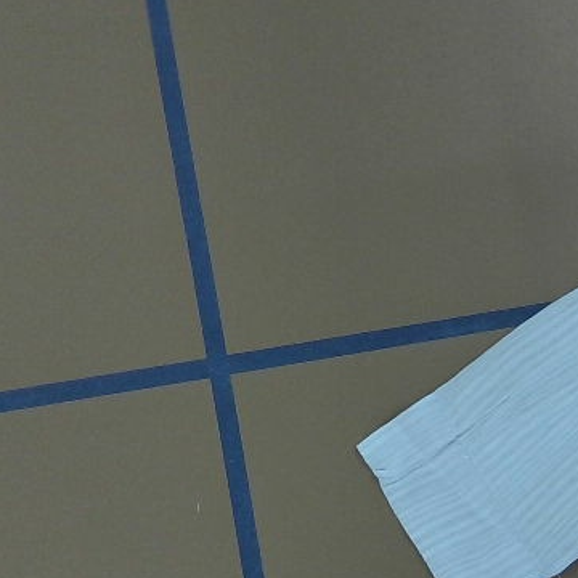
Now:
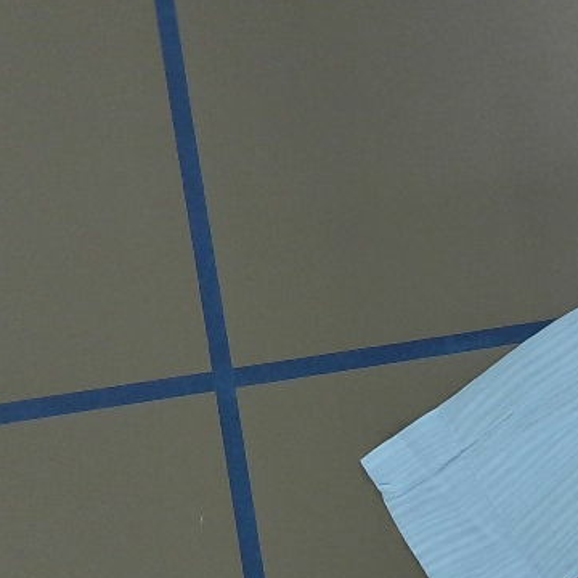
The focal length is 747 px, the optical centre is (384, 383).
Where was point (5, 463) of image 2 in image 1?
[1, 452]
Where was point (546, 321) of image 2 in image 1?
[542, 305]
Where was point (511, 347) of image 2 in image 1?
[506, 331]
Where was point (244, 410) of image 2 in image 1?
[240, 397]
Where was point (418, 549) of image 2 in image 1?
[415, 534]
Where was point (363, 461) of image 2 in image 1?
[359, 447]
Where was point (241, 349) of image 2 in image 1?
[236, 335]
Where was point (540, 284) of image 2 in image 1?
[535, 267]
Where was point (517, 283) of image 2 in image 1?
[512, 266]
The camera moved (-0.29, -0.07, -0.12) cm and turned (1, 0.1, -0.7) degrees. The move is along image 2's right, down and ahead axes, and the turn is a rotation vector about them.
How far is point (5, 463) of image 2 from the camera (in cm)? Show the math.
Match in image 1: (1, 452)
Lens distortion: small
With the camera's turn undone = (1, 452) rotated by (-1, -0.1, 0.7) degrees = (-2, 461)
Parallax in x = -2 - 5 = -7 px, too small to triangulate
Estimated depth ≈ 35.5 cm
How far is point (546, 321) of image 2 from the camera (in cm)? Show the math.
Match in image 1: (542, 305)
Lens distortion: small
With the camera's turn undone = (542, 305) rotated by (-1, -0.1, 0.7) degrees = (541, 320)
Parallax in x = 541 - 546 = -5 px, too small to triangulate
Estimated depth ≈ 39.6 cm
